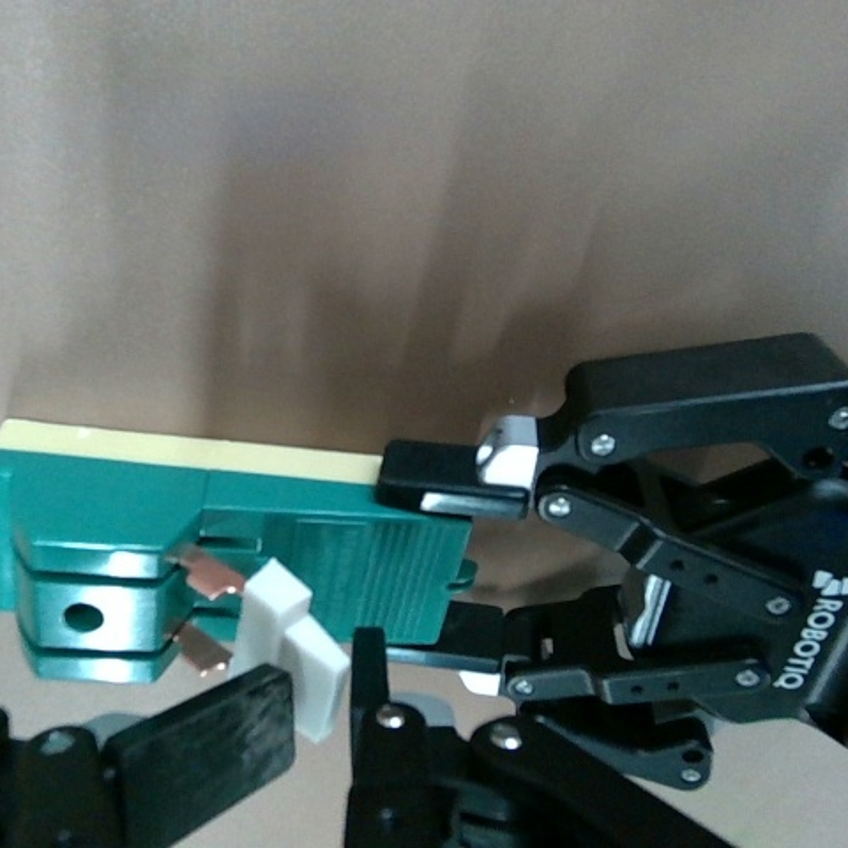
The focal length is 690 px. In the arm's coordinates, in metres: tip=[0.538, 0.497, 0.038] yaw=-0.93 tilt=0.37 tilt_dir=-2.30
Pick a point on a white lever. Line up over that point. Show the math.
White lever: pixel (294, 647)
Going straight down, the gripper lands at: (319, 622)
Gap right in the image ≈ -0.006 m
Gap up in the image ≈ 0.024 m (as if seen from straight overhead; perspective puts the point's pixel below the landing spot)
Image right, in the arm's axes = (cos(yaw), sin(yaw)) = (cos(-0.93), sin(-0.93)) = (0.598, -0.802)
Image up, in the arm's axes = (-sin(yaw), cos(yaw)) = (0.802, 0.598)
Move = gap right × image right + gap up × image up = -0.006 × (0.598, -0.802) + 0.024 × (0.802, 0.598) = (0.016, 0.019) m
New position = tip + move = (0.538, 0.497) + (0.016, 0.019) = (0.554, 0.516) m
Length of the move = √(0.016² + 0.019²) = 0.025 m
Lined up to begin with (within 0.02 m)? 0.025 ≥ 0.02, so no
